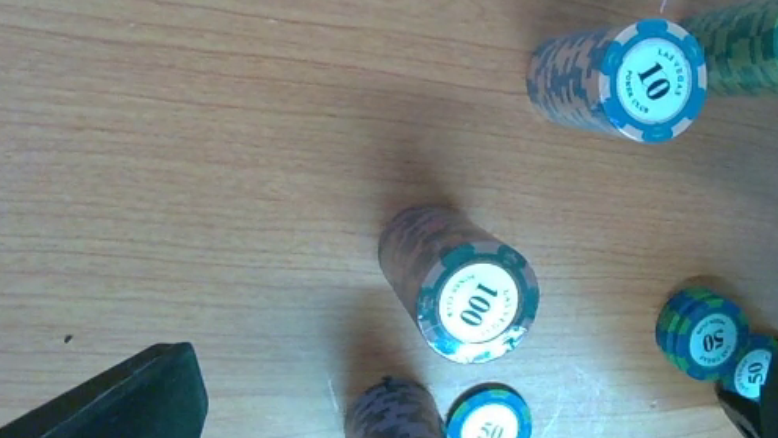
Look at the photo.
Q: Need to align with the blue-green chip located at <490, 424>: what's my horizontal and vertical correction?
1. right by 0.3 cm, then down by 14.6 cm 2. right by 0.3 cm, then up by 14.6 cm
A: 1
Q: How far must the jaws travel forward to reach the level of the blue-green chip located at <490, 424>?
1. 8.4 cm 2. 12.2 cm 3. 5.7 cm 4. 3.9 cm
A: 2
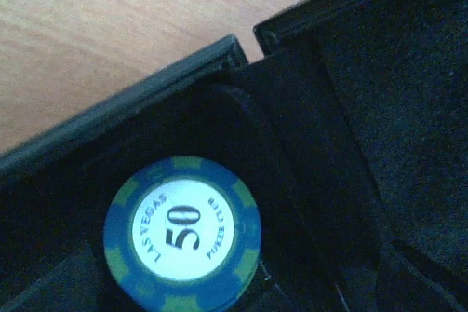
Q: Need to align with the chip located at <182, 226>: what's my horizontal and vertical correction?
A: left by 1.3 cm, then up by 1.1 cm
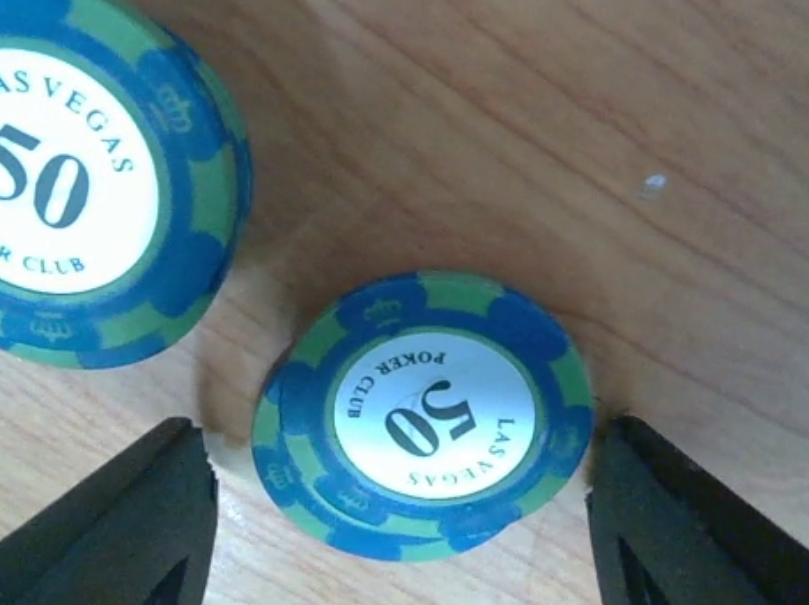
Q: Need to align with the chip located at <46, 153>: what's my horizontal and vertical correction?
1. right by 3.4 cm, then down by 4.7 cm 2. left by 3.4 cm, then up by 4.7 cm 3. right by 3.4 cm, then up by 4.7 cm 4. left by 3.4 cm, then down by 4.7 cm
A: 2
